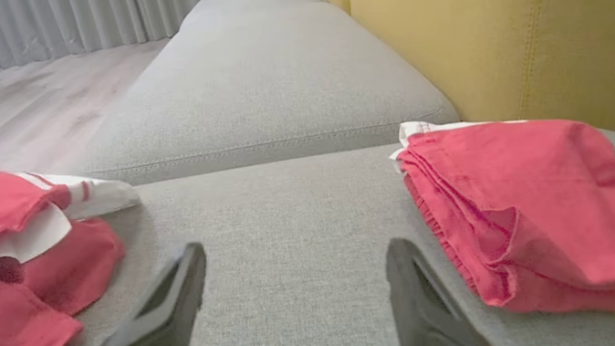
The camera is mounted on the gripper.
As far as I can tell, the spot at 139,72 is 105.2 inches from the camera.
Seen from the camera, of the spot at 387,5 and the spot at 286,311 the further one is the spot at 387,5.
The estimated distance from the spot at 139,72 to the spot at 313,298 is 106.5 inches.
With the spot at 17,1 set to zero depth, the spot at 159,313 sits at -133.9 inches.
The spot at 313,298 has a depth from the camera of 9.7 inches.
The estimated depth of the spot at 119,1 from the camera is 139.9 inches.
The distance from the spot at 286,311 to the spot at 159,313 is 6.6 inches.
